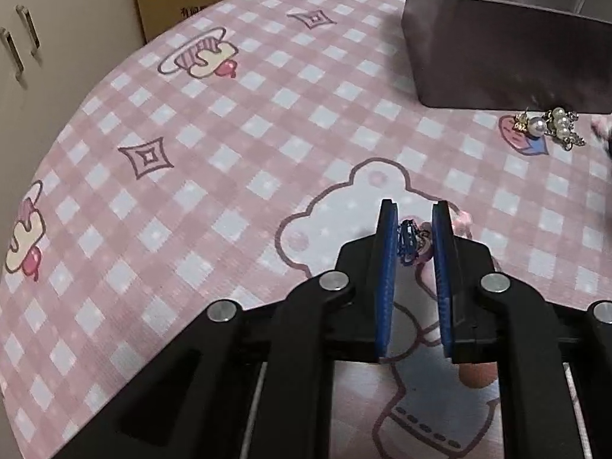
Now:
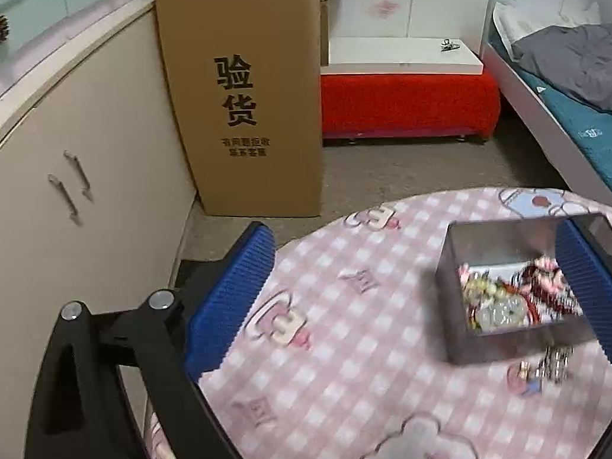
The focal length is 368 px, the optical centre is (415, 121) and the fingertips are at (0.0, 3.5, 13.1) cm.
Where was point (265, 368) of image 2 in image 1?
[172, 103]
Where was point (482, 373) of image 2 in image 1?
[465, 117]
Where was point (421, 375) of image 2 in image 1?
[381, 110]
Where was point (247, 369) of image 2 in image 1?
[149, 105]
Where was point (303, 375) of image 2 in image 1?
[219, 106]
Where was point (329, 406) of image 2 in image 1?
[246, 144]
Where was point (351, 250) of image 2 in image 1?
out of view
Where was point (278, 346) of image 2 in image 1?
[195, 78]
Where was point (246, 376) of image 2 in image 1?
[146, 114]
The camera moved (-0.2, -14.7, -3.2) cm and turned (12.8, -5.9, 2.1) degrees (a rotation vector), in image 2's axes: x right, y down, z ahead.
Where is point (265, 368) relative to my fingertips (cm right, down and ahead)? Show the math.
Same point in image 1: (172, 103)
Lens distortion: too large to triangulate
Depth ≈ 20.4 cm
Right of the camera ≈ -10.9 cm
Down from the camera ≈ 17.9 cm
Offset = (right, down, depth) - fingertips = (-10.9, 17.9, 20.4) - (0.0, 3.5, 13.1) = (-10.9, 14.4, 7.3) cm
Is that point where the fingertips would close? no
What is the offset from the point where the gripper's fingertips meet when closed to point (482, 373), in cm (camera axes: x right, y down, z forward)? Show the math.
Same point in image 1: (465, 117)
Lens distortion: too large to triangulate
Depth ≈ 22.2 cm
Right of the camera ≈ 5.0 cm
Down from the camera ≈ 18.7 cm
Offset = (right, down, depth) - fingertips = (5.0, 18.7, 22.2) - (0.0, 3.5, 13.1) = (5.0, 15.2, 9.1) cm
Is that point where the fingertips would close? no
